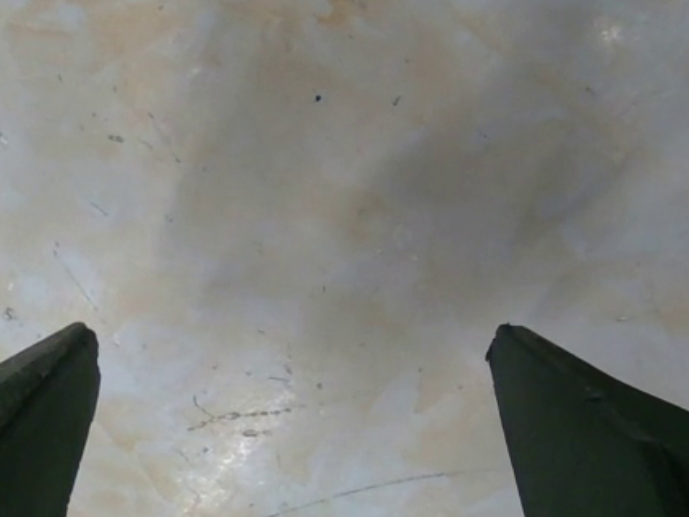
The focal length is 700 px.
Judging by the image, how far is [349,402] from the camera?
191 millimetres

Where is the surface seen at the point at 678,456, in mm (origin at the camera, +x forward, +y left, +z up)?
(81, -38, -22)

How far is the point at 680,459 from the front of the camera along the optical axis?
0.260 ft

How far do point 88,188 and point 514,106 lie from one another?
0.328 ft

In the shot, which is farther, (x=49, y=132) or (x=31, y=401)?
(x=49, y=132)

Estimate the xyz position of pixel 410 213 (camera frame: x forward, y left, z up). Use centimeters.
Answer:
(16.0, -1.5, 1.0)

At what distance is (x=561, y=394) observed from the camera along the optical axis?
4.35 inches

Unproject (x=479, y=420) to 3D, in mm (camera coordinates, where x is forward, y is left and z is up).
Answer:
(189, -36, -43)

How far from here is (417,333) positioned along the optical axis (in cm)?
17.7

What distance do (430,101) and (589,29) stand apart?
0.03 metres

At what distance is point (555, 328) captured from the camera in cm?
17.2

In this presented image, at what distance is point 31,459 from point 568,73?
12.1 centimetres

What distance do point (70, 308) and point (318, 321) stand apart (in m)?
0.07

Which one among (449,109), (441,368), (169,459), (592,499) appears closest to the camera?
(592,499)

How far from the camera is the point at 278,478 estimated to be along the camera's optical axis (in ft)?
0.69

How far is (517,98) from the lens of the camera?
0.14 m

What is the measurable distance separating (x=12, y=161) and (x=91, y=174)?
20 millimetres

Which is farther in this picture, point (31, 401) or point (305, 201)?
point (305, 201)

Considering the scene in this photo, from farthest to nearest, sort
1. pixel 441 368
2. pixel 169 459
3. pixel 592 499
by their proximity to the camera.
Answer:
pixel 169 459
pixel 441 368
pixel 592 499

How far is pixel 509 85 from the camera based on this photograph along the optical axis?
0.470 feet

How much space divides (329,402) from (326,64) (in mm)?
92

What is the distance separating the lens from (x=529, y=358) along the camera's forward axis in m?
0.13
